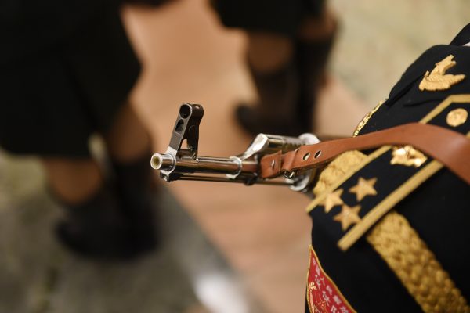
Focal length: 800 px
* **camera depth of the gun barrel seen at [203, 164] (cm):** 97.3
